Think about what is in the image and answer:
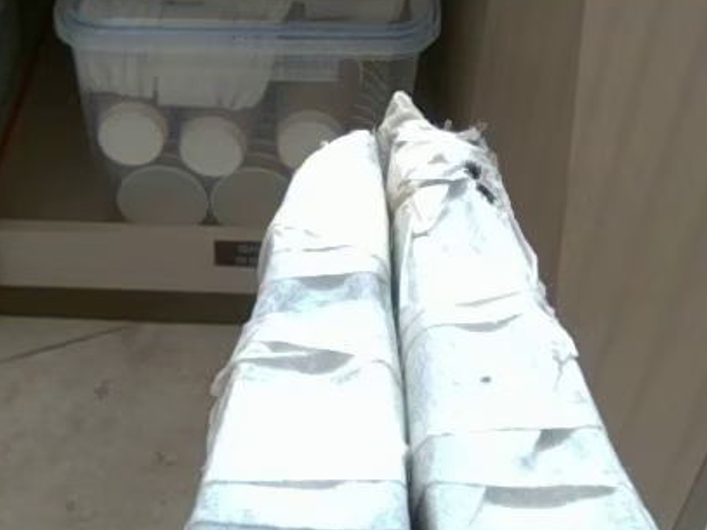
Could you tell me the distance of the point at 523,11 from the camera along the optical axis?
0.709 metres

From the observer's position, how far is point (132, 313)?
1.026 m

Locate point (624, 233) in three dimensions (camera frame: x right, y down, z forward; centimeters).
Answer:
(13.8, -1.7, 58.4)

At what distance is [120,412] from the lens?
3.132 feet

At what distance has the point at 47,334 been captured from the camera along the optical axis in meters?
1.010

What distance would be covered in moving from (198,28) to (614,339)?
15.73 inches

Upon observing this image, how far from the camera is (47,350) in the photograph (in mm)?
997

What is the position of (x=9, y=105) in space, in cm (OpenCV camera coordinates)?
(-33.7, -15.7, 107.2)

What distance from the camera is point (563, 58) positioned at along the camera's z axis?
0.629m

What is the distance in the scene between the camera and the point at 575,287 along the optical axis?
0.642 metres

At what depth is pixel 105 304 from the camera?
1022 millimetres

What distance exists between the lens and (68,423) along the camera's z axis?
943 millimetres

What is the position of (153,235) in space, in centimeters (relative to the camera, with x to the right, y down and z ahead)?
(-17.2, -2.6, 95.1)
